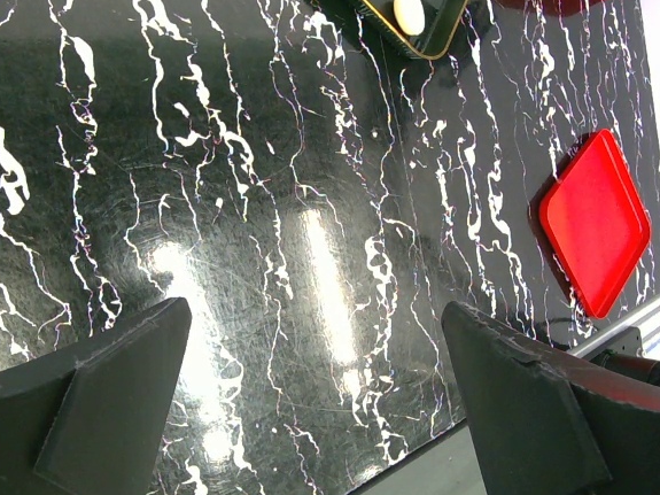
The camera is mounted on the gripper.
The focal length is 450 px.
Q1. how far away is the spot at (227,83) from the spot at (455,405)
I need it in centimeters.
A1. 35.9

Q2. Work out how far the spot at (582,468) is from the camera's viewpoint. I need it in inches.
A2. 2.8

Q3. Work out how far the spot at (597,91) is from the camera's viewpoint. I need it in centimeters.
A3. 59.3

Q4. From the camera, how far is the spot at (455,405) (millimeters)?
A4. 441

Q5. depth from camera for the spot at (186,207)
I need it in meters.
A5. 0.306

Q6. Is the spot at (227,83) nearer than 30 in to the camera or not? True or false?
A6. True

